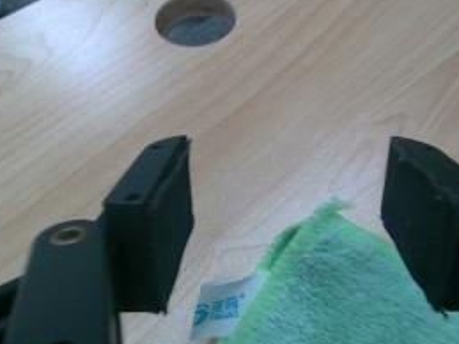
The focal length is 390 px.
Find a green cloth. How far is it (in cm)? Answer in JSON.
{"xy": [341, 325], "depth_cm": 14.6}
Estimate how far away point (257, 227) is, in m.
0.166
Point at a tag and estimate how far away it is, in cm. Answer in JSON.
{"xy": [225, 297], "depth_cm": 14.8}
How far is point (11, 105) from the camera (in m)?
0.199
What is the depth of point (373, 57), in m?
0.217
